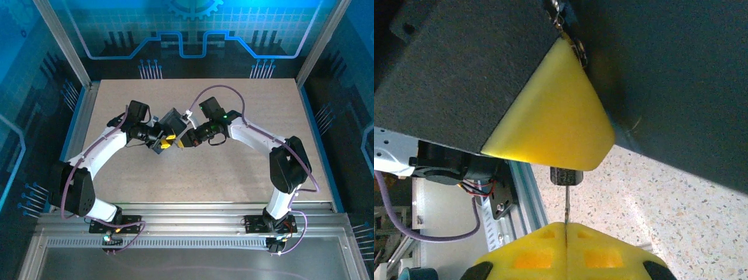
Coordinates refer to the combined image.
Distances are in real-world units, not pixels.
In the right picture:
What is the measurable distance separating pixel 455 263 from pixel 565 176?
0.570 meters

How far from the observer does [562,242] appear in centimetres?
7.3

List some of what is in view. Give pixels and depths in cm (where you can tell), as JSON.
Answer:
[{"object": "key", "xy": [566, 208]}, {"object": "padlock", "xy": [566, 176], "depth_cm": 9.0}]

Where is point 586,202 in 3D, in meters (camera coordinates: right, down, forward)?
(0.032, 0.078, 0.300)

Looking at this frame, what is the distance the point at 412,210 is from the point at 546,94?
3.279ft

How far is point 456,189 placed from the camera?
60.5 centimetres

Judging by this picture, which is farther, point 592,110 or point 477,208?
point 477,208

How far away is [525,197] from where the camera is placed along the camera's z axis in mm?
392

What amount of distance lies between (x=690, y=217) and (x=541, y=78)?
0.210 m

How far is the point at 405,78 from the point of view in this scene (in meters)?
0.061

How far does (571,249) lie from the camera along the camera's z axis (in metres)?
0.069

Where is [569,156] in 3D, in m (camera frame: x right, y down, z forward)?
(0.002, 0.005, 0.073)

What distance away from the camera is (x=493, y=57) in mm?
61

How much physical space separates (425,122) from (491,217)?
0.427 metres

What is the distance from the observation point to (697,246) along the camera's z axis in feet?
0.665

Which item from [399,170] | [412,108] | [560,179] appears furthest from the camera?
[399,170]

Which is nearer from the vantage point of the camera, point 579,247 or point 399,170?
point 579,247

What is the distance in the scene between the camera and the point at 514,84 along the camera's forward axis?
62 mm
